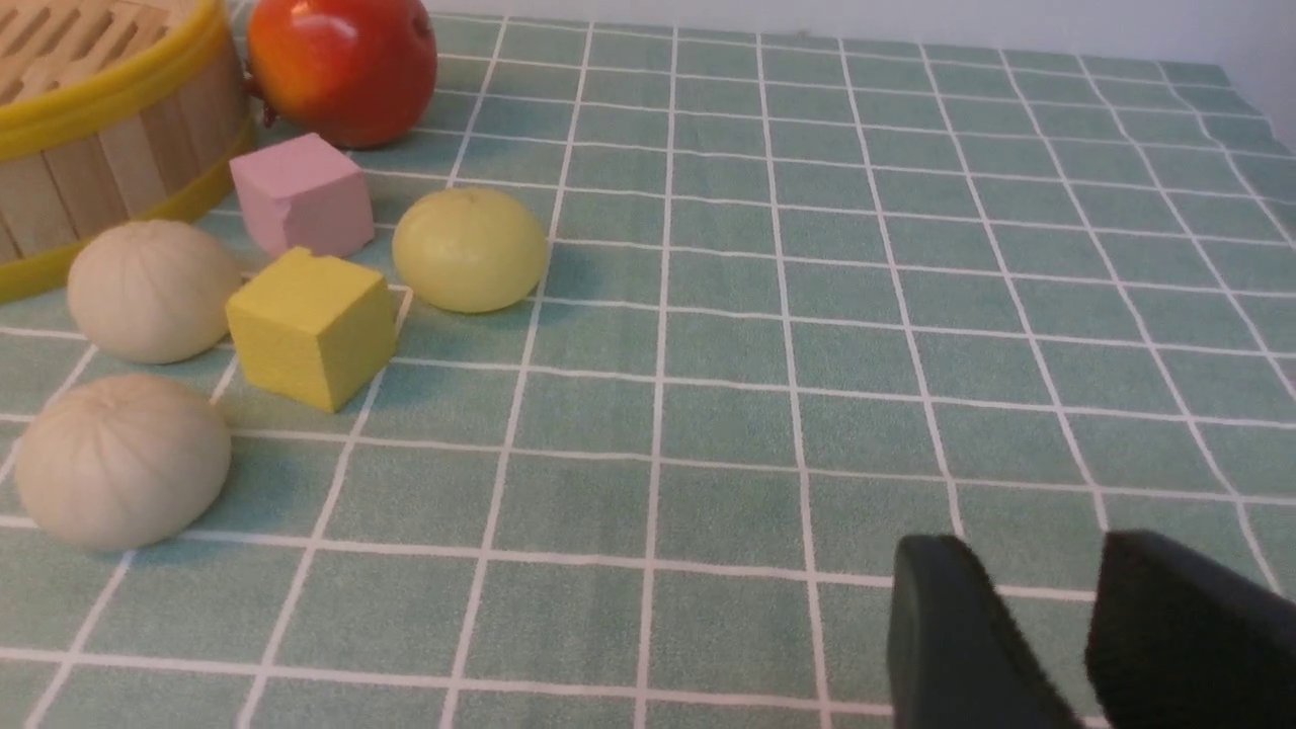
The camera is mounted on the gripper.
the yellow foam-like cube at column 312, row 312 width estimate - 5 cm
